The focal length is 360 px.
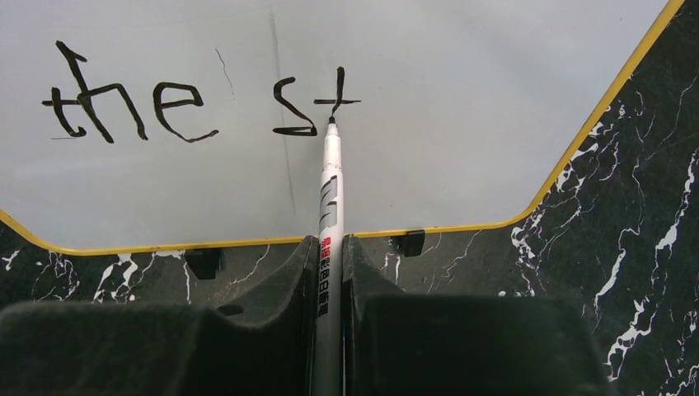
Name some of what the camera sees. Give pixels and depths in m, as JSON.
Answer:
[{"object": "white marker", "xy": [329, 214], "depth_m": 0.146}, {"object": "whiteboard", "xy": [453, 106], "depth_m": 0.176}]

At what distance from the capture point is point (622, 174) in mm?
322

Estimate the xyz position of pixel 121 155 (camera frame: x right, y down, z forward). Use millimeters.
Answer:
(-120, -24, 185)

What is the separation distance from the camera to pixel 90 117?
16.6 centimetres

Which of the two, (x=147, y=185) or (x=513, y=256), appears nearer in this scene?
(x=147, y=185)

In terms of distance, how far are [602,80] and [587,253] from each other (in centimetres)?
20.1

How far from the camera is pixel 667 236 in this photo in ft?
1.067

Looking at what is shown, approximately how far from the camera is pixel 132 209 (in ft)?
0.721

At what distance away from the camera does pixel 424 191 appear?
8.92 inches

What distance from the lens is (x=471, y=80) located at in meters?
0.165

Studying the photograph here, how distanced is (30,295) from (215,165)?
20.1cm

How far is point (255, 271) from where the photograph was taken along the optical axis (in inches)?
11.20

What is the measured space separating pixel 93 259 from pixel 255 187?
16.1 cm

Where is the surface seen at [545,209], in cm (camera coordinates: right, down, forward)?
(17.2, 0.6, 31.3)

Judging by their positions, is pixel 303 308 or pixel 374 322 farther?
pixel 303 308

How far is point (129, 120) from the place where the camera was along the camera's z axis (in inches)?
6.63

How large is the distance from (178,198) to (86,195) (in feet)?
0.168
